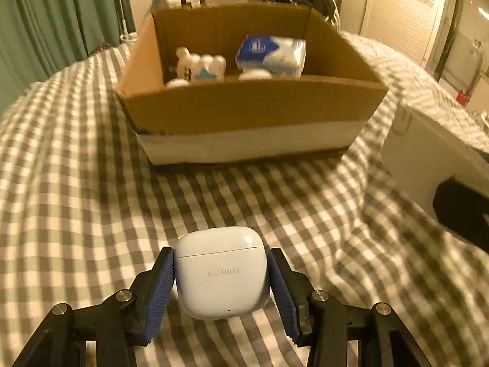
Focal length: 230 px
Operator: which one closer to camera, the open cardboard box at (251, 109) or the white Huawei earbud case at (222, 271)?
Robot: The white Huawei earbud case.
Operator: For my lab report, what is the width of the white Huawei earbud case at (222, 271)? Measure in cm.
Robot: 4.3 cm.
